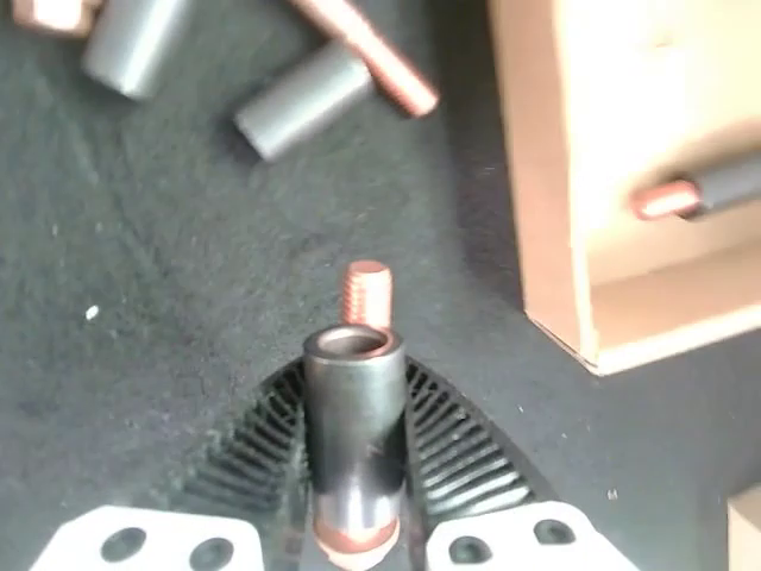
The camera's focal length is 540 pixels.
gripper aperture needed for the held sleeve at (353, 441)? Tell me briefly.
Looks like 1.9 cm.
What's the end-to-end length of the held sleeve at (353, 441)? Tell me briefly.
Looks like 3.9 cm.
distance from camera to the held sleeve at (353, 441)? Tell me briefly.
Estimated at 10.0 cm.
